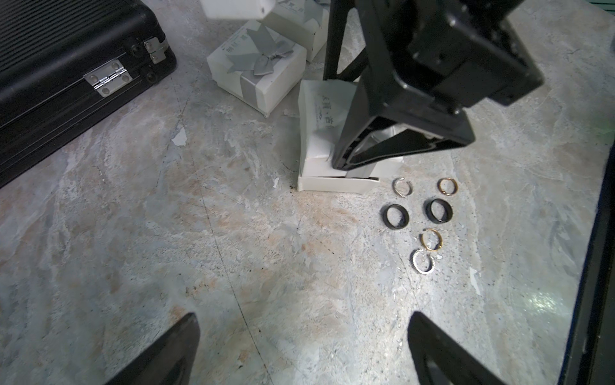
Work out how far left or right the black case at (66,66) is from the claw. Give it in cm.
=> Estimate: 19.9 centimetres left.
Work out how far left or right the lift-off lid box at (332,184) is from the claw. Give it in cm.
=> Estimate: 2.7 centimetres right.
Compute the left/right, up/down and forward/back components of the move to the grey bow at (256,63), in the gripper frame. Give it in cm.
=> Shift 4.7 centimetres left, 10.2 centimetres up and 18.3 centimetres forward.
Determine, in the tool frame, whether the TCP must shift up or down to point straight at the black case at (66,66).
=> Shift up.
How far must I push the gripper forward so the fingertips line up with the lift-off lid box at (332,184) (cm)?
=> Estimated 11.7 centimetres.
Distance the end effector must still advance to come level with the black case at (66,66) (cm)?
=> Around 14.6 centimetres to go.
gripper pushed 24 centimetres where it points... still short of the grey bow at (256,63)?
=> no
